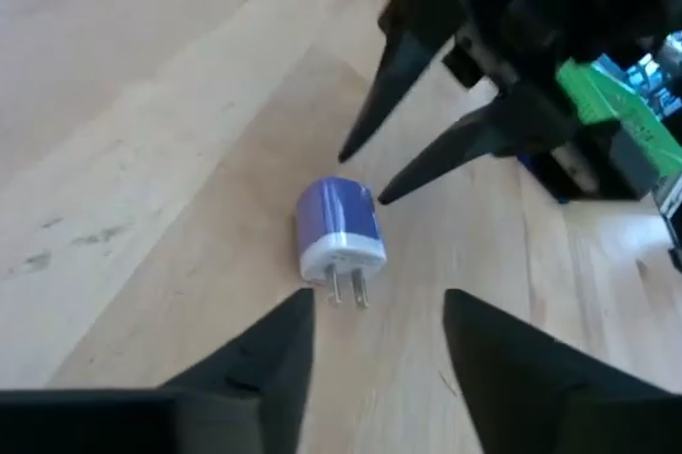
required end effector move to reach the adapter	Left 10 mm, up 5 mm, forward 46 mm
